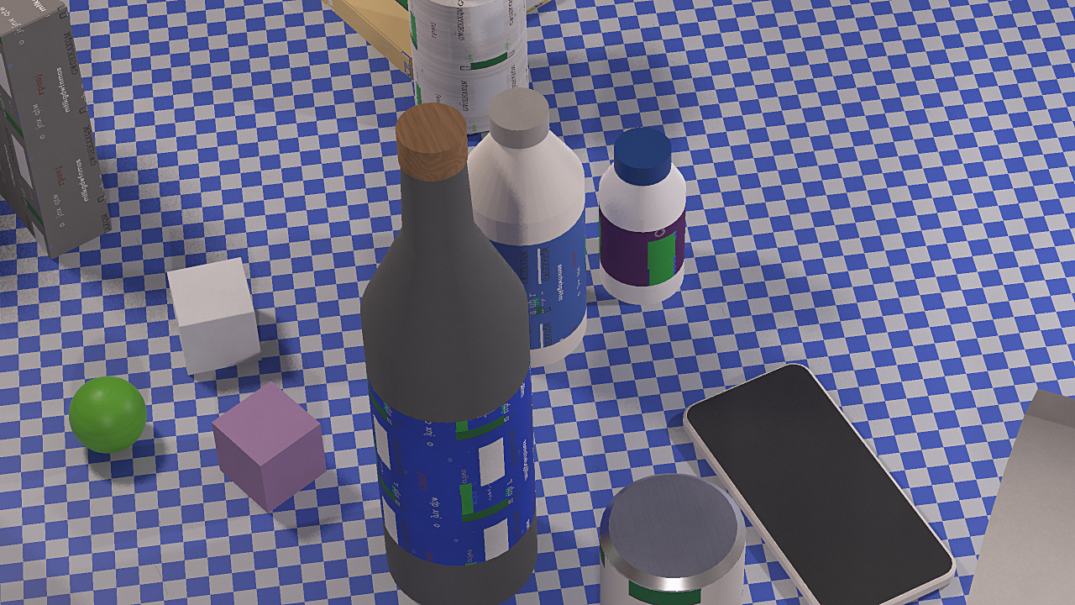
Operator: In this picture, how far from the camera is the bottle at 534,217?
Robot: From the look of it, the bottle at 534,217 is 4.6 feet from the camera.
Operator: How far is the spot at 61,491 away from the bottle at 534,217?
Robot: Taking depth into account, the spot at 61,491 and the bottle at 534,217 are 0.9 feet apart.
Operator: I'd like the distance from the camera to the phone at 817,492.
Robot: The phone at 817,492 is at a depth of 4.6 feet.
Operator: Estimate depth: the spot at 71,224.
Robot: The estimated depth of the spot at 71,224 from the camera is 5.0 feet.
Operator: depth from camera for the cube at 214,316
Robot: The cube at 214,316 sits 4.8 feet from the camera.
